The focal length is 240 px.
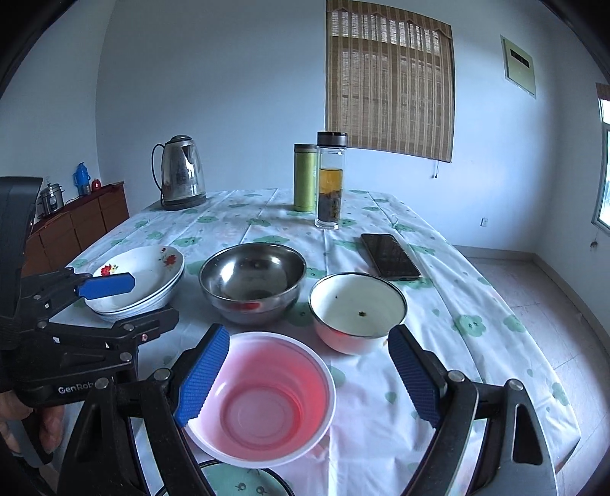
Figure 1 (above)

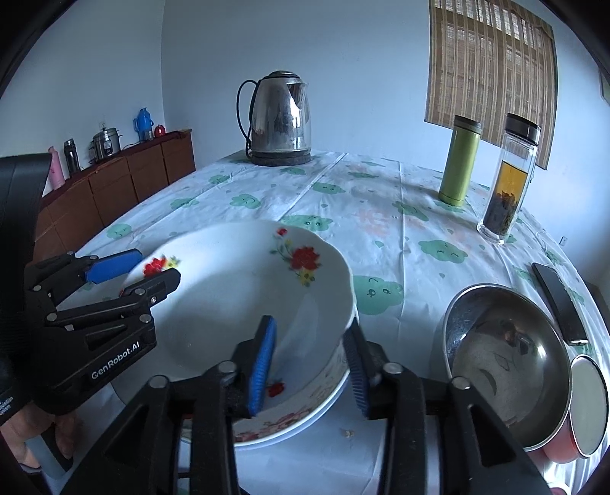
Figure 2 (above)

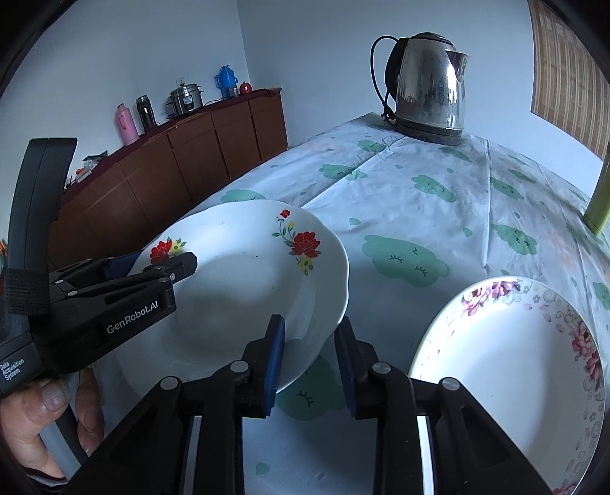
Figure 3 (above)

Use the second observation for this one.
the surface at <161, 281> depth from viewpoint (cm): 14.0
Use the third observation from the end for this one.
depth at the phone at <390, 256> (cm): 40.9
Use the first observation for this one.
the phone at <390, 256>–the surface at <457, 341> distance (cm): 20.7
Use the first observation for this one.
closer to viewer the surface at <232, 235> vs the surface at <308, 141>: surface at <232, 235>
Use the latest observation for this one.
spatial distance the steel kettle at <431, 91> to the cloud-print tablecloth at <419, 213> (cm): 33.0
